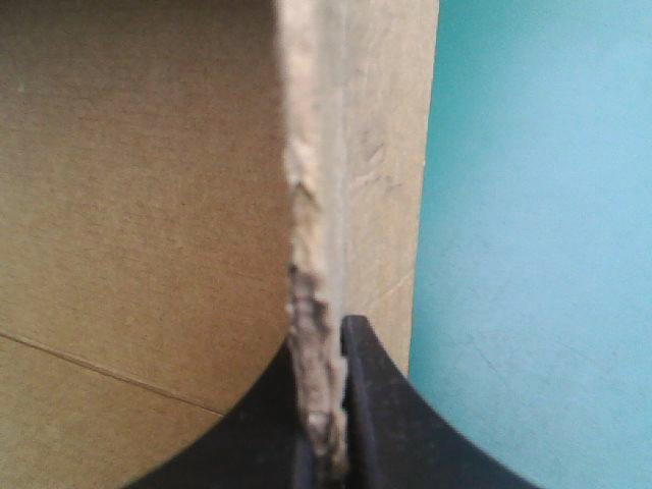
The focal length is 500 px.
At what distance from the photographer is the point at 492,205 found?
39.2 cm

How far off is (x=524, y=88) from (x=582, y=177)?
0.091m

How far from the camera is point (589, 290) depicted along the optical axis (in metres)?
0.357

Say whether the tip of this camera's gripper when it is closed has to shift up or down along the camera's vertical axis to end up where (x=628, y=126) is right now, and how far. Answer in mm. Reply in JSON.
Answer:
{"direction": "up", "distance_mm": 105}

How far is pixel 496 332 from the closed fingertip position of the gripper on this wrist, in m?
0.267

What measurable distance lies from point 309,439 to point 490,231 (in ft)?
1.114

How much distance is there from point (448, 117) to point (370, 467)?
15.51 inches

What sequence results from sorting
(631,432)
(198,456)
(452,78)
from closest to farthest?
1. (198,456)
2. (631,432)
3. (452,78)

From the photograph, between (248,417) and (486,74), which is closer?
(248,417)

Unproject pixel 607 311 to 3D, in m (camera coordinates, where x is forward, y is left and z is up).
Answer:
(0.349, -0.194, -0.062)

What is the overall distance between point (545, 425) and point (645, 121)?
24.4cm

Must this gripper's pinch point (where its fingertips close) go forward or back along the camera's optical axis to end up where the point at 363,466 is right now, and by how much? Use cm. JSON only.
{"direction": "back", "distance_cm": 5.6}

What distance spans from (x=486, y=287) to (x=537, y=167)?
0.107 m

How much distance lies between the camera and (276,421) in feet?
0.248

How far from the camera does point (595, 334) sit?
345 mm

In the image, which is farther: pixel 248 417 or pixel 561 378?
pixel 561 378

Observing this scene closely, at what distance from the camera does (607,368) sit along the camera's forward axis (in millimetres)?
336

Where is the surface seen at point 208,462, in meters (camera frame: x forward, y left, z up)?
(0.064, 0.015, -0.030)

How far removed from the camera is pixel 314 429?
0.075 metres

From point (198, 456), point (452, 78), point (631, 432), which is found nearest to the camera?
point (198, 456)

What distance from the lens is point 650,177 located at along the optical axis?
1.241ft

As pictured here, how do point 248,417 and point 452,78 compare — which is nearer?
point 248,417

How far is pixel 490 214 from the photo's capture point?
390mm

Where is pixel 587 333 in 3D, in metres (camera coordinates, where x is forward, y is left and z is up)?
(0.346, -0.179, -0.077)

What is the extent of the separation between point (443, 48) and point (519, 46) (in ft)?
0.207

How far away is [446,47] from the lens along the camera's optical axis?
1.481ft

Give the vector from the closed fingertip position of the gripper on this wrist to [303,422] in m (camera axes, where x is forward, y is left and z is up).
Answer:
(-0.047, 0.005, 0.002)
